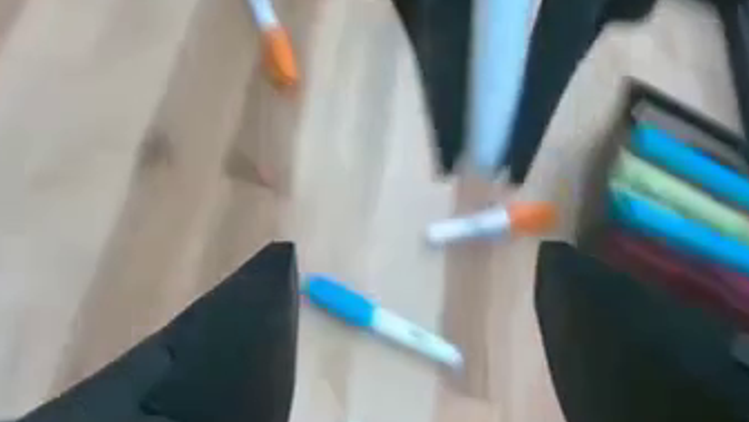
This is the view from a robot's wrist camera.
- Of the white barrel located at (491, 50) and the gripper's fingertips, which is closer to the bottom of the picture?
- the gripper's fingertips
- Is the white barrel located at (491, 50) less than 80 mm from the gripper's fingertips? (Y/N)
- Y
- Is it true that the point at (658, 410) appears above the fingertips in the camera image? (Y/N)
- N
